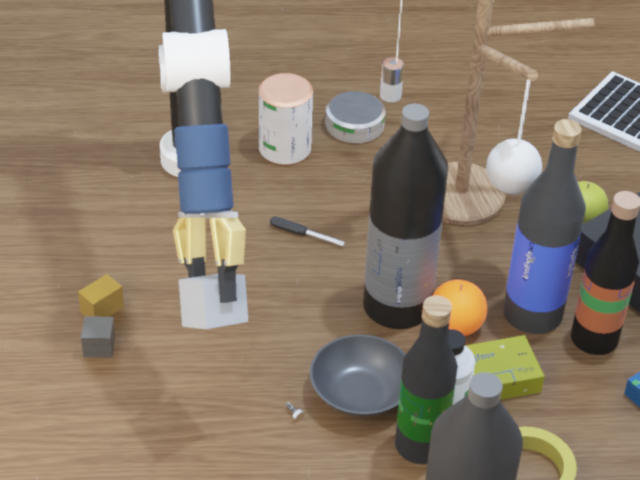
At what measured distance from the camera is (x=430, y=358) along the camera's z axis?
5.015 feet

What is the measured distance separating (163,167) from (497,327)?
1.726 ft

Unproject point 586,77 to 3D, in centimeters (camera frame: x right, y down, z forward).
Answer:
(40.5, -24.7, 217.6)

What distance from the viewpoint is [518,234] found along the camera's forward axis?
171.1 centimetres

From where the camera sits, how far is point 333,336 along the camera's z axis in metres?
1.776

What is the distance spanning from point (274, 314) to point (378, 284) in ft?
0.473

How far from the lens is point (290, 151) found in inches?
78.28

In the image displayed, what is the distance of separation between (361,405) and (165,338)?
0.261 meters

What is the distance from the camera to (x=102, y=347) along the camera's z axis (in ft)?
5.669

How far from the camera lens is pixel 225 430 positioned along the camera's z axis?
1665 mm

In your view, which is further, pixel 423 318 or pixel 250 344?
pixel 250 344

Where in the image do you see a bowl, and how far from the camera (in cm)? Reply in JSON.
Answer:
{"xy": [358, 375], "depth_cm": 172.6}

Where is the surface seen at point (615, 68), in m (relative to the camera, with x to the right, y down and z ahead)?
(0.453, -0.263, 2.195)

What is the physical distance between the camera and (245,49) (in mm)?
2203

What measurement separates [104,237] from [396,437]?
0.504 m

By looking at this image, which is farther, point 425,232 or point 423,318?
point 425,232

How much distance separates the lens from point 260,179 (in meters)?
1.986

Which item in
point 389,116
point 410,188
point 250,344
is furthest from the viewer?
point 389,116

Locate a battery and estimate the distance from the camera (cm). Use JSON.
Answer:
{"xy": [391, 79], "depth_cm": 172.8}
